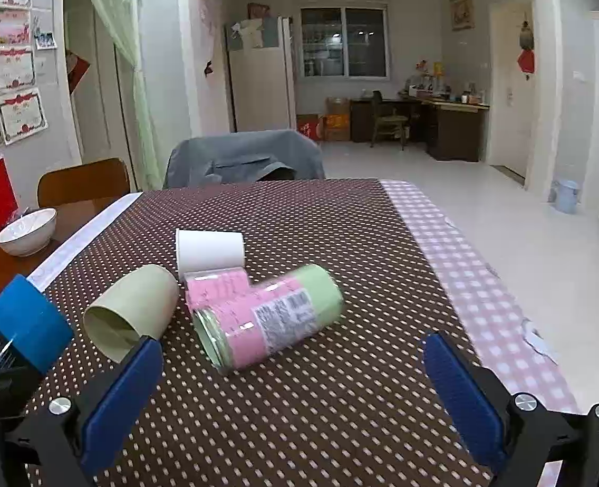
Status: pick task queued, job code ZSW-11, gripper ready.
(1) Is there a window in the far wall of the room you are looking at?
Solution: Yes, there is.
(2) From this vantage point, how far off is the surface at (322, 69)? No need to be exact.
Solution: 452 cm
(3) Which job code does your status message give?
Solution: The job code is ZSW-11.
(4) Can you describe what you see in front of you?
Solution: I see a table covered with a brown, white-dotted cloth, with several cup-like or cylindrical items lying on it between my gripper's fingers. Beyond the table is a home interior with a pale floor, chairs, a desk, a tall pale cabinet or fridge and a window.
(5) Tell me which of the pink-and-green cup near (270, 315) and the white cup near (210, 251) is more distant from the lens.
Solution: the white cup
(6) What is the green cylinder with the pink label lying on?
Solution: It is lying on the brown dotted tablecloth.
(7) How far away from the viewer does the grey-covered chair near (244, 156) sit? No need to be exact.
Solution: 100 cm
